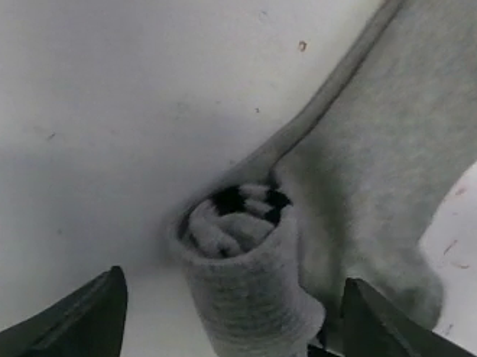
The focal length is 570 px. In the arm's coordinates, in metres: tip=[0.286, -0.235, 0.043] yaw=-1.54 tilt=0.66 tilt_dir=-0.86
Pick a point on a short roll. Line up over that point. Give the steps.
Short roll: at (247, 289)
Going straight down, the gripper lands at: (215, 268)
Offset right in the image ≈ 0.008 m
Offset up in the image ≈ -0.006 m
Image right, in the arm's axes = (cos(yaw), sin(yaw)) = (cos(-1.54), sin(-1.54)) = (0.031, -1.000)
Image up, in the arm's axes = (-sin(yaw), cos(yaw)) = (1.000, 0.031)
Move = offset right · image right + offset up · image up = 0.008 · (0.031, -1.000) + (-0.006) · (1.000, 0.031) = (-0.006, -0.008) m
New position = tip + move = (0.286, -0.235) + (-0.006, -0.008) = (0.280, -0.243) m
Distance to move = √((-0.006)² + (-0.008)²) = 0.010 m
Lined up to begin with (within 0.02 m)? 0.010 < 0.02, so yes
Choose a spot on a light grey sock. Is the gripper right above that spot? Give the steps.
Light grey sock: at (476, 87)
Going straight down, the gripper lands at: (215, 268)
Offset right in the image ≈ 0.113 m
Offset up in the image ≈ 0.034 m
Image right, in the arm's axes = (cos(yaw), sin(yaw)) = (cos(-1.54), sin(-1.54)) = (0.031, -1.000)
Image up, in the arm's axes = (-sin(yaw), cos(yaw)) = (1.000, 0.031)
Move = offset right · image right + offset up · image up = 0.113 · (0.031, -1.000) + 0.034 · (1.000, 0.031) = (0.038, -0.112) m
New position = tip + move = (0.286, -0.235) + (0.038, -0.112) = (0.324, -0.347) m
Distance to move = √(0.038² + (-0.112)²) = 0.118 m
Lined up (within 0.02 m)? 0.118 ≥ 0.02, so no
